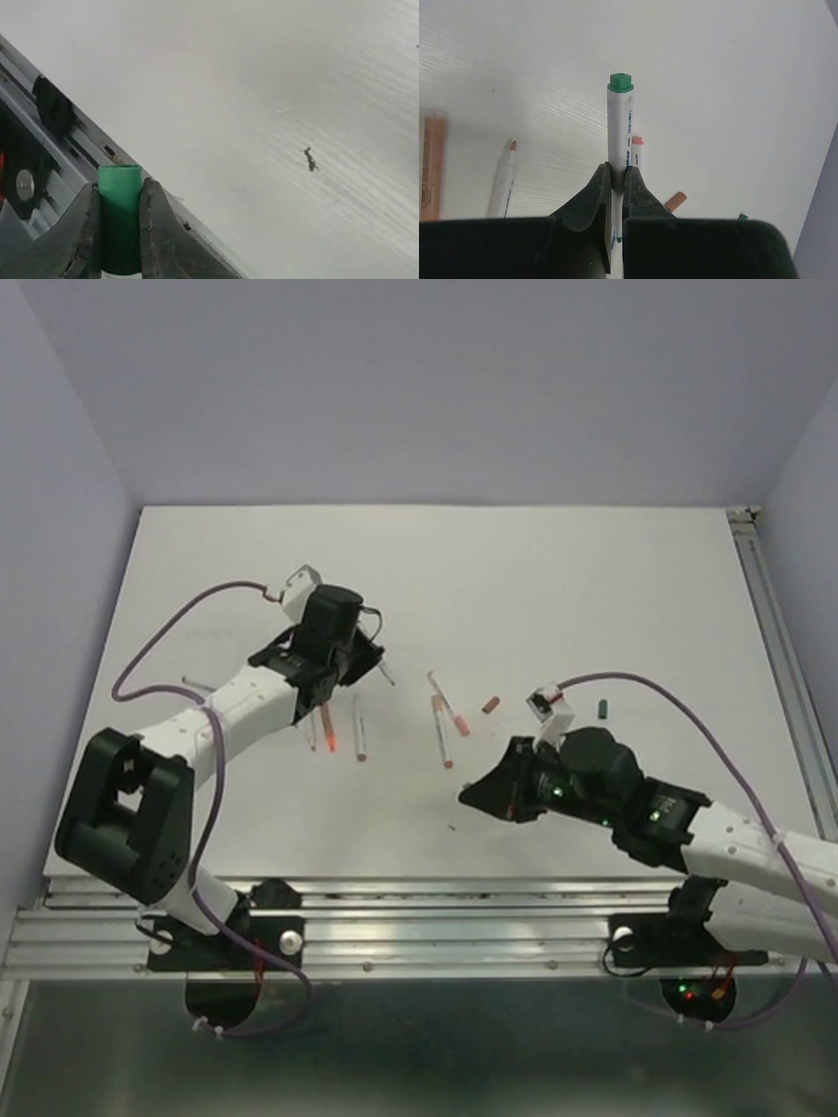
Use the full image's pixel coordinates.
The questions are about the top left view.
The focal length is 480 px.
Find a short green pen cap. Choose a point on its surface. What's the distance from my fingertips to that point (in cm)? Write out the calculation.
Where the fingertips would meet: at (124, 192), depth ~ 14.9 cm
Short green pen cap: at (119, 222), depth ~ 12.8 cm
Forward = object depth - fingertip depth = 12.8 - 14.9 = -2.1 cm
Right of the fingertips ~ -0.1 cm
Down from the fingertips ~ 0.5 cm
Distance = sqrt(forward**2 + right**2 + down**2) = sqrt((-2.1)**2 + (-0.1)**2 + 0.5**2) = 2.2 cm
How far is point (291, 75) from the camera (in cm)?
24.6
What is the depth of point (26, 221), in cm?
44.4
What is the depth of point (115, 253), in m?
0.13
